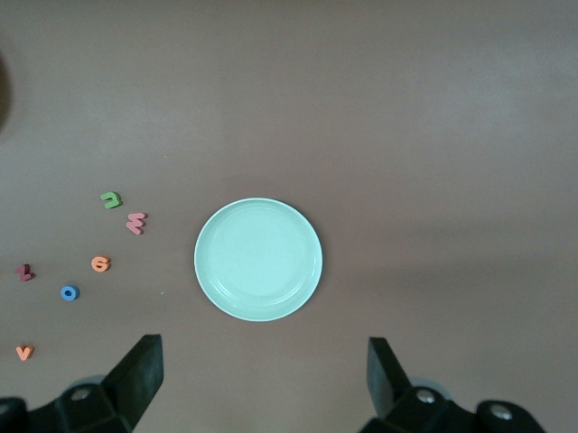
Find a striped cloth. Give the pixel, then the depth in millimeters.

Striped cloth not found.

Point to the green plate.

<259, 259>

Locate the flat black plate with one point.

Not in view.

